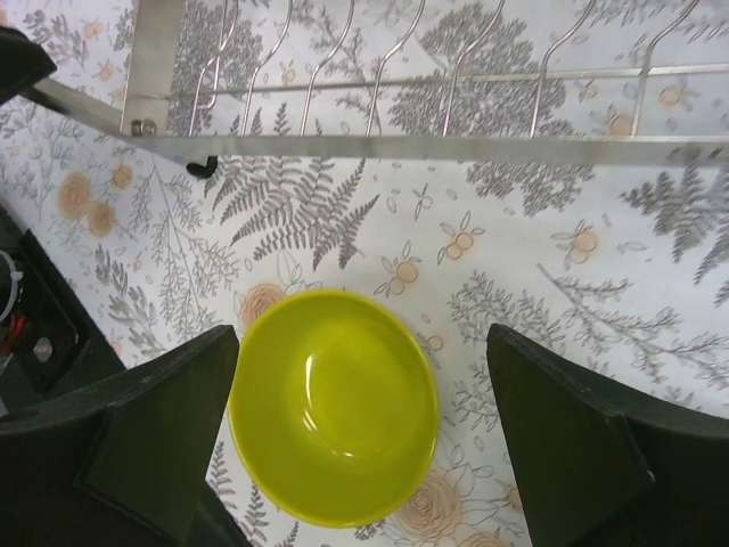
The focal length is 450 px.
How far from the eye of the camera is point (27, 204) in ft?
1.287

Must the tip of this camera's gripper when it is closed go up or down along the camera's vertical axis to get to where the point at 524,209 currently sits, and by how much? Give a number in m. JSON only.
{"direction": "up", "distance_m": 0.056}

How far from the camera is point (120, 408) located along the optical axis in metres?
0.080

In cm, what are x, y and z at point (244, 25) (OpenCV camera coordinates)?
(-8.6, -17.9, 31.5)

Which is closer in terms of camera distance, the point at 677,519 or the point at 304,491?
the point at 677,519

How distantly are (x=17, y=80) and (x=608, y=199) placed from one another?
0.275 meters

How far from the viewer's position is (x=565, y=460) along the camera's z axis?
9.1 centimetres

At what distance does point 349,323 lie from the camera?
25.3cm

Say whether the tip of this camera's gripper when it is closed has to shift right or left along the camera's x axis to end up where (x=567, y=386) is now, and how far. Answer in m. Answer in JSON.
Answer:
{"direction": "right", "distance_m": 0.043}

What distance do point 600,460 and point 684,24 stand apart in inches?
9.27

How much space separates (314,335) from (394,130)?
0.426 ft

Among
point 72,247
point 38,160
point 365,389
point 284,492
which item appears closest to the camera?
point 284,492

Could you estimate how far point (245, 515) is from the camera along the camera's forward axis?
28.7 cm

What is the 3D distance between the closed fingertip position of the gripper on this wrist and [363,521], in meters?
0.104

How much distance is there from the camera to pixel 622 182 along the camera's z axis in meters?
0.219

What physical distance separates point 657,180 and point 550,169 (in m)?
0.049

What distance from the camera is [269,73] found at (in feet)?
0.995

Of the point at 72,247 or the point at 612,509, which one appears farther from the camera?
the point at 72,247

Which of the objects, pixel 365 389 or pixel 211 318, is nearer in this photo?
pixel 365 389

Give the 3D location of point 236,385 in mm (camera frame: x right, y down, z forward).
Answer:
(-67, 56, 233)

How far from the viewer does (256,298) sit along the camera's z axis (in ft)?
0.967

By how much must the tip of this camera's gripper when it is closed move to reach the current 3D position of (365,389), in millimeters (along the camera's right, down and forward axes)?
(1, 43, 104)

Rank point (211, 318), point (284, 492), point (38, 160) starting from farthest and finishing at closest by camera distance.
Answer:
point (38, 160) > point (211, 318) > point (284, 492)

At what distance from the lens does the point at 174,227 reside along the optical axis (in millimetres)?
326

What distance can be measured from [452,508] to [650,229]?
0.573ft

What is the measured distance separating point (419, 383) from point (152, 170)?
0.257 metres

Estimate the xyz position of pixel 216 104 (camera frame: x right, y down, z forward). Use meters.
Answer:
(-0.106, -0.125, 0.319)
